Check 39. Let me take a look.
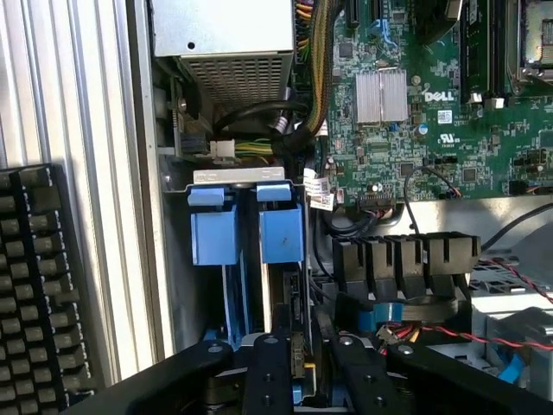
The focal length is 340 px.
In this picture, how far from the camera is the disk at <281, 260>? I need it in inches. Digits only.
6.7
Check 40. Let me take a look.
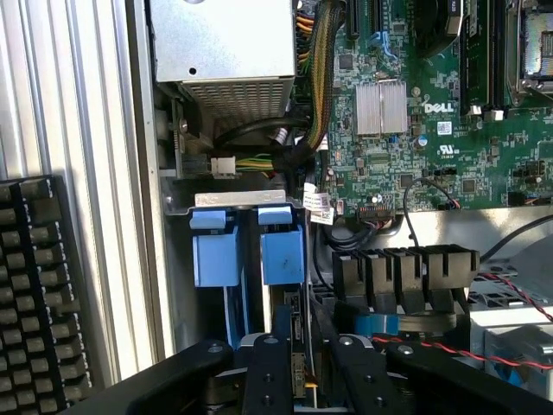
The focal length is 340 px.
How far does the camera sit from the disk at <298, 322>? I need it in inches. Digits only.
7.1
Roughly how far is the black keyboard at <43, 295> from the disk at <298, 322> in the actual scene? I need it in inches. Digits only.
9.7
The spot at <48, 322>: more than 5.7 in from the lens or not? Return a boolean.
True
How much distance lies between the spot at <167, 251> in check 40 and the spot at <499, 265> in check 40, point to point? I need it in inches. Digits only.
12.6
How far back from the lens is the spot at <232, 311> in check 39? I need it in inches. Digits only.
8.0
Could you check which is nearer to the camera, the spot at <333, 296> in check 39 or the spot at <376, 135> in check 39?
spot at <333, 296> in check 39
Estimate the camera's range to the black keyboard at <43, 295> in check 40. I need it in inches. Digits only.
11.7
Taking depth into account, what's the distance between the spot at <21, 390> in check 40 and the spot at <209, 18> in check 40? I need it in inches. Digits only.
14.0
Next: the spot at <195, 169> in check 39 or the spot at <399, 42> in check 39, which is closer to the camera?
spot at <195, 169> in check 39
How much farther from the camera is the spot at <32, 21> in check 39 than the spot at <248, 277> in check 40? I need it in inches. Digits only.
3.7
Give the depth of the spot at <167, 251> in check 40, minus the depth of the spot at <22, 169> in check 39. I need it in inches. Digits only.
-5.4
